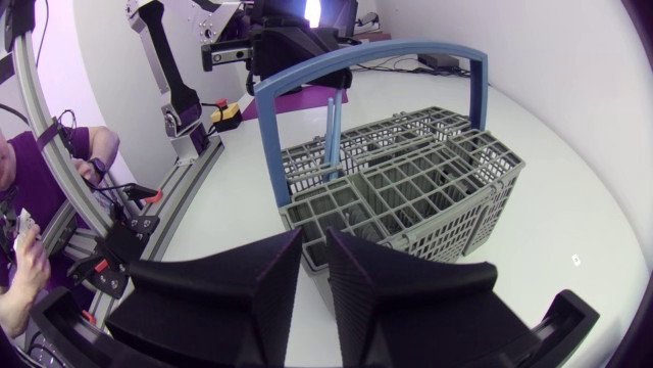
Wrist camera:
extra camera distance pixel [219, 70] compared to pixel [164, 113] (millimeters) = 1855
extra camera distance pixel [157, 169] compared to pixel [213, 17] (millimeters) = 1084
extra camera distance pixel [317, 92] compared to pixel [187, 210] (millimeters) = 391
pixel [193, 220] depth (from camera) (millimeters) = 356
